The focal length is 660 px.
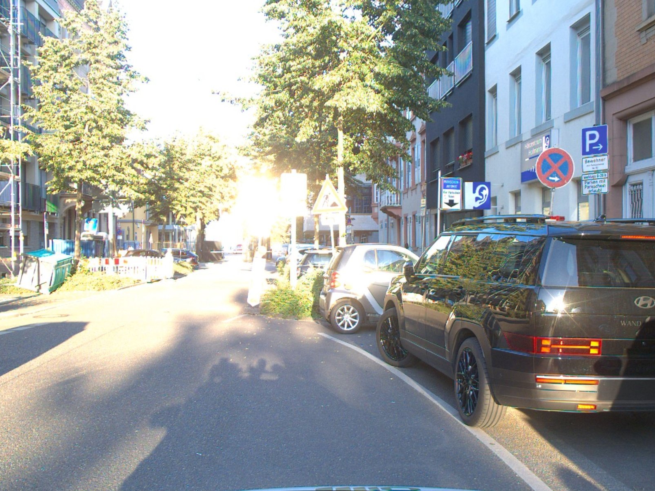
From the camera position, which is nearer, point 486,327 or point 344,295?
point 486,327

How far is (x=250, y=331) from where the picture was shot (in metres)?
11.7

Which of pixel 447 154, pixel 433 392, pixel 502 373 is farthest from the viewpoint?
pixel 447 154

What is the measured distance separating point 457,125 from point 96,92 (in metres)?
13.9

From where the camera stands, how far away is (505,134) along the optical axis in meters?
20.1

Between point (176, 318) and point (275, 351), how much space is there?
5.25 meters

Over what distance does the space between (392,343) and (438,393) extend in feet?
6.16

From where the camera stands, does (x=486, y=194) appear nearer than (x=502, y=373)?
No

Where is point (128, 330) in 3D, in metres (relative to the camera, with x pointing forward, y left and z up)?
(11.74, 3.52, -1.44)

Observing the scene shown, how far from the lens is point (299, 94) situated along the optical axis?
17900mm

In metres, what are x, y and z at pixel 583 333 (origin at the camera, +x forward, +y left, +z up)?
(4.61, -1.79, -0.58)

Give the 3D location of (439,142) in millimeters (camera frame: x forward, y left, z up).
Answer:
(27719, -4719, 4143)

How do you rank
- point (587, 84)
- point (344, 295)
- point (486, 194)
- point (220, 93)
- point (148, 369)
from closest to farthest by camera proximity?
point (148, 369) → point (344, 295) → point (587, 84) → point (220, 93) → point (486, 194)

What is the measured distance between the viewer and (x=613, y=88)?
13.2 meters

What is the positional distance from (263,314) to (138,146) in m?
13.3

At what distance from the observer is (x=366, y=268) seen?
465 inches

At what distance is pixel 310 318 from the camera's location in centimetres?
1399

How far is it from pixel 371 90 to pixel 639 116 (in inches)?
231

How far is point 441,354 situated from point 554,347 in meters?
1.98

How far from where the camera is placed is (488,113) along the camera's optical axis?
72.0ft

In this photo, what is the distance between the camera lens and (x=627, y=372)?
4.71 meters

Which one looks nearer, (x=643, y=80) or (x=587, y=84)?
(x=643, y=80)

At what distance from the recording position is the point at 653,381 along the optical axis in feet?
15.6
